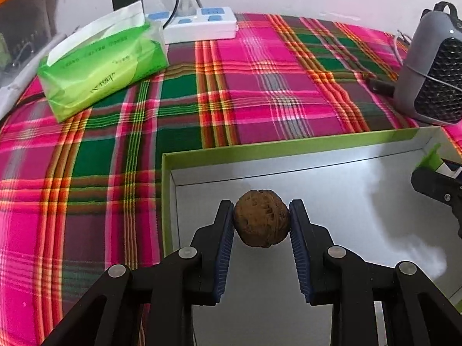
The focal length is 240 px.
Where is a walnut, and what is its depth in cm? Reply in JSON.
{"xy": [261, 223], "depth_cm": 10.4}
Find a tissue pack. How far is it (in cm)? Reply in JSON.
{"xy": [103, 65], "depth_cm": 18.5}
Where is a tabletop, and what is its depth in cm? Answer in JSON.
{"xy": [106, 154], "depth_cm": 15.9}
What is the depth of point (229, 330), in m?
0.10
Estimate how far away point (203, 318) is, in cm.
10.2
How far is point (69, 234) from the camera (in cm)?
11.5
